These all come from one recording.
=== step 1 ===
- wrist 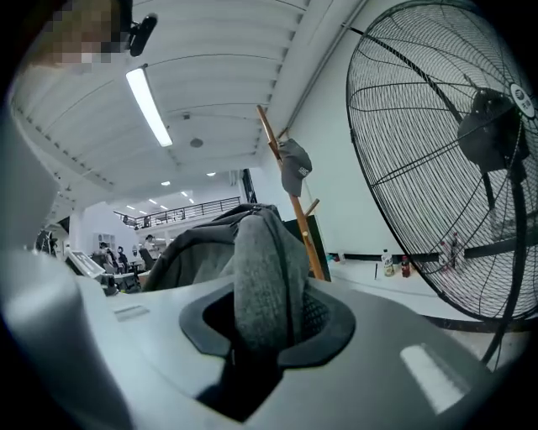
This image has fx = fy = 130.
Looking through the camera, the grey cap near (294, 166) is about 48.2 centimeters away.
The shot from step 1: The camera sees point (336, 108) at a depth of 101.7 centimeters.
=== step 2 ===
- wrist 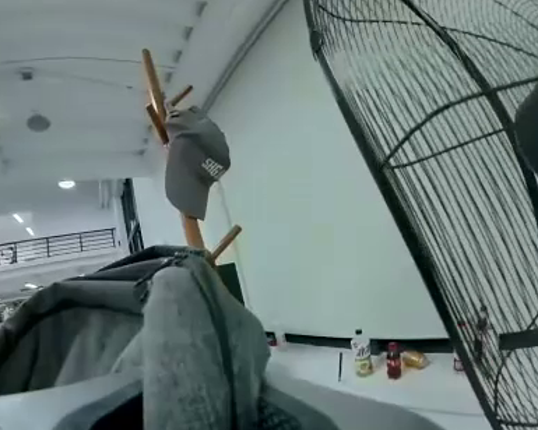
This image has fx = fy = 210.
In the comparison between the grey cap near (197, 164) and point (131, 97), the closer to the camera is the grey cap near (197, 164).
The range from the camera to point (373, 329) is 98.7 centimeters.
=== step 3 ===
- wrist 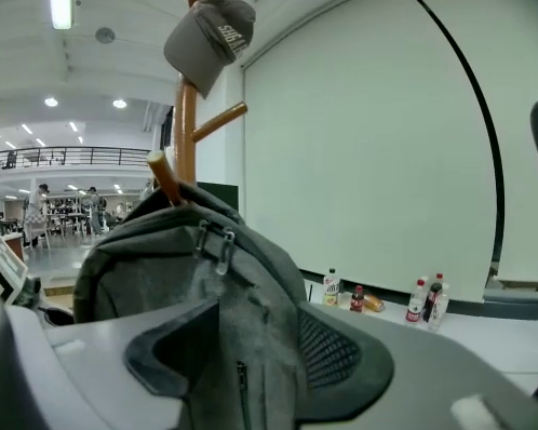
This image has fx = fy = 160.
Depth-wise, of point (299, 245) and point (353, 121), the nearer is point (353, 121).
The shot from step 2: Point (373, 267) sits 101.8 centimeters from the camera.
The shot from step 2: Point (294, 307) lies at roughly 131.8 centimeters from the camera.
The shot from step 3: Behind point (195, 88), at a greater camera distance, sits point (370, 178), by 60.5 centimeters.
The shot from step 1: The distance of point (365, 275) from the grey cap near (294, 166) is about 113.2 centimeters.
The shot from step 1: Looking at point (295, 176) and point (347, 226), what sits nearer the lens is point (295, 176).
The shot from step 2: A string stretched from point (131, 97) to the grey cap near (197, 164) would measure 209.0 centimeters.
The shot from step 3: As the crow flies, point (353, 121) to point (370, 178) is 35.4 centimeters.
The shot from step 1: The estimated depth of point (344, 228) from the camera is 131.9 centimeters.
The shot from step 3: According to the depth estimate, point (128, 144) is 427.6 centimeters from the camera.
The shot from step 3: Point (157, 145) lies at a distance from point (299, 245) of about 579.2 centimeters.
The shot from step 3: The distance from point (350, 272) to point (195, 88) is 106.2 centimeters.
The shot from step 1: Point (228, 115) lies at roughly 166.9 centimeters from the camera.
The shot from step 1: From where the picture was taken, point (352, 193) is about 113.7 centimeters away.
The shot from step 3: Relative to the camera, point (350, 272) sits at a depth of 89.6 centimeters.
